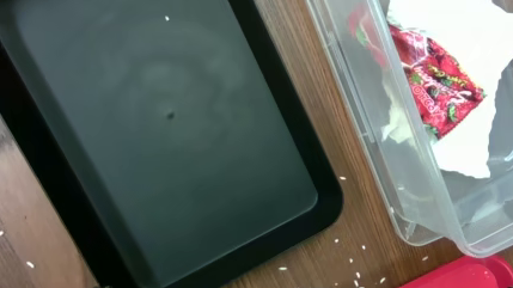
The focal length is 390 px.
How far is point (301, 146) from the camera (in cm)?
33.8
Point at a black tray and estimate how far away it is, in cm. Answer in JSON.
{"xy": [187, 177], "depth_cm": 31.6}
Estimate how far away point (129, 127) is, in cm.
30.3
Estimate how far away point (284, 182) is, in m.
0.337
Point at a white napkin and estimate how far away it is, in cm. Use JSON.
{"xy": [482, 34], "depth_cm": 33.9}
